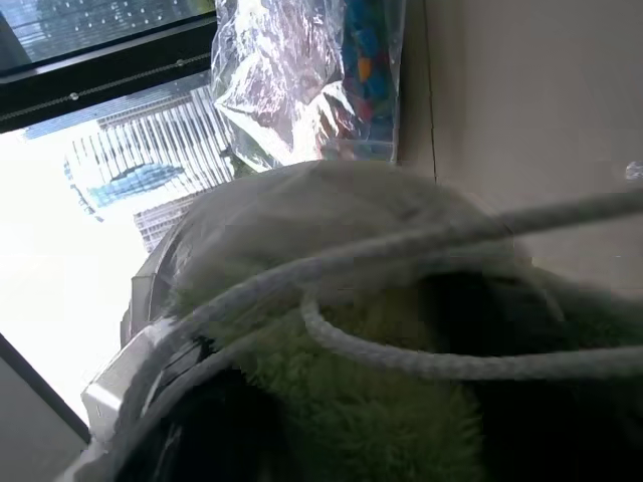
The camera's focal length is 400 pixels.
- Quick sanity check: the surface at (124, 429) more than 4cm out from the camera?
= Yes
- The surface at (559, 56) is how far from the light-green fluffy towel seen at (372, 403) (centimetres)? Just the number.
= 10.4
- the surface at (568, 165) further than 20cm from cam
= No
